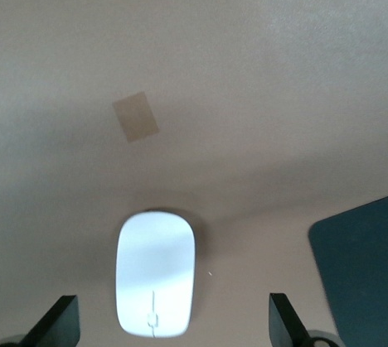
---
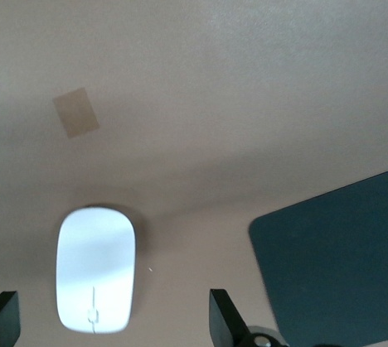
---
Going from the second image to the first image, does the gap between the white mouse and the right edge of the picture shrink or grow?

shrink

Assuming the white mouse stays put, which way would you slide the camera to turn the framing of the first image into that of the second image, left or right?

right

